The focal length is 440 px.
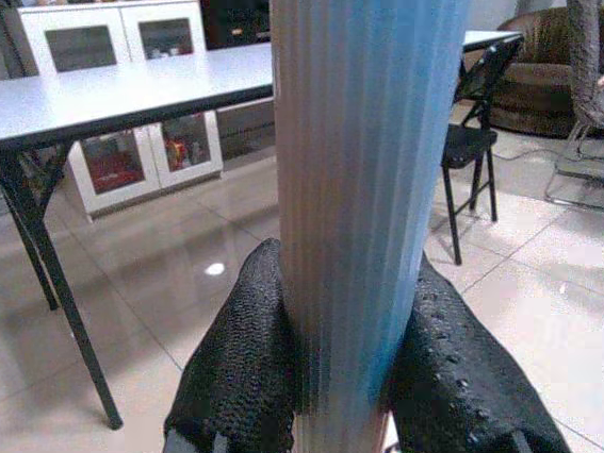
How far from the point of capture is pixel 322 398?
0.243 feet

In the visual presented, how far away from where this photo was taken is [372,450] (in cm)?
9.1

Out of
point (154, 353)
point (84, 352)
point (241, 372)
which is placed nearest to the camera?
point (241, 372)

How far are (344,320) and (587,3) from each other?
73.35 inches

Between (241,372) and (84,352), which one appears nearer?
(241,372)

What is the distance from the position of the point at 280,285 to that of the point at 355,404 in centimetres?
2.4

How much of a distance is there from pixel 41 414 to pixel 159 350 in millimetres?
287

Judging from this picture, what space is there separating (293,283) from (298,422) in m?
0.035

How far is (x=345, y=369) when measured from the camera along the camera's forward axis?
68 mm

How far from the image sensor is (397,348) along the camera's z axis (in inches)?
2.73

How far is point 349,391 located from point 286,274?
0.074 feet

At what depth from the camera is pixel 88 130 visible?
73.1cm

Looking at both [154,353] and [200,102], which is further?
[154,353]

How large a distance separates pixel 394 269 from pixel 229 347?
0.086ft

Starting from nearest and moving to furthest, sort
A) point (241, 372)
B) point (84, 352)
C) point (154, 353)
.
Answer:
point (241, 372) < point (84, 352) < point (154, 353)

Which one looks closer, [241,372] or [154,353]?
[241,372]

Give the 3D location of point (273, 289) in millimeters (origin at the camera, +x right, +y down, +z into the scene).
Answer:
(-5, 11, 74)

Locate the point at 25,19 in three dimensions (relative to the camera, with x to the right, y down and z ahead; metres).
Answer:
(-0.914, -0.684, 1.422)

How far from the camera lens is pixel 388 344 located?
6.6 centimetres

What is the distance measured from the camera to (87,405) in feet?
3.229

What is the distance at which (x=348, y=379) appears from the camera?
6.9 centimetres

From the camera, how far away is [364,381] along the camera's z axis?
69 millimetres

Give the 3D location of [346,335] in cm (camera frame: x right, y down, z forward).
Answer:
(0.7, 1.6, 6.4)
